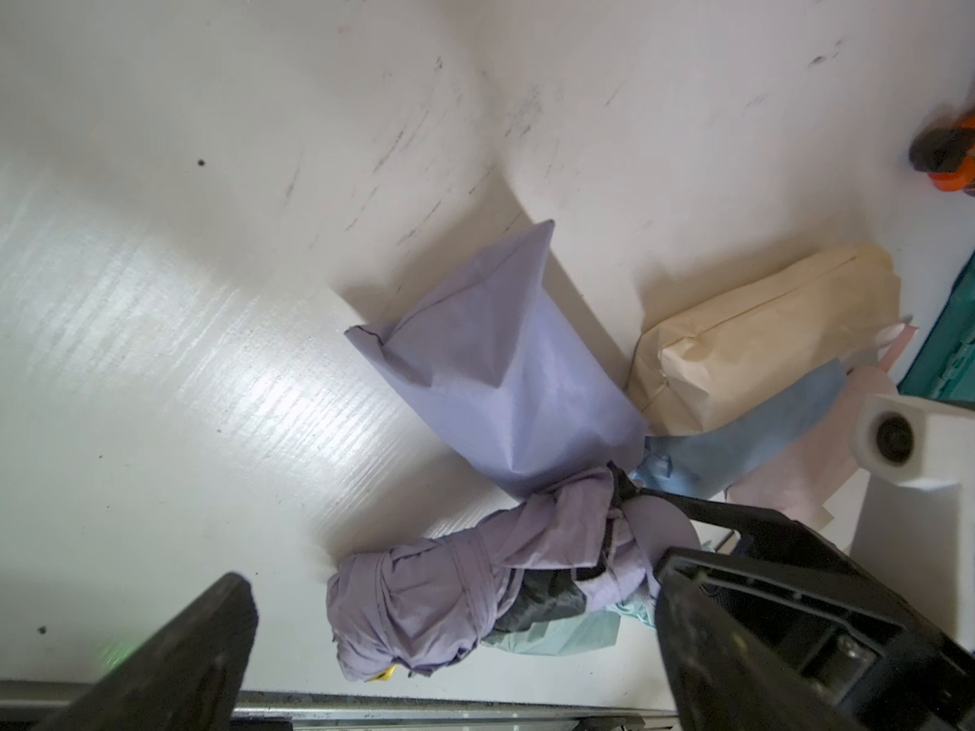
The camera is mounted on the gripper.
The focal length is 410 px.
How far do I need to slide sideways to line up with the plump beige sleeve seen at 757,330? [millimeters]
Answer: That's 152 mm right.
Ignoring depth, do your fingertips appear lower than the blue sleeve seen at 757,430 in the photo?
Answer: Yes.
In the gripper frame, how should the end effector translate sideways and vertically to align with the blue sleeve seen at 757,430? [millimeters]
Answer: It's 191 mm right and 63 mm down.
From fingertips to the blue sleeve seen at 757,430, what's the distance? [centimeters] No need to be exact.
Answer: About 25 cm straight-line.
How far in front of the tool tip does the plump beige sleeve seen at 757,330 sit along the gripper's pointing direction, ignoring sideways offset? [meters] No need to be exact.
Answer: Approximately 0.13 m.
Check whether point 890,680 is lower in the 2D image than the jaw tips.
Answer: Yes.
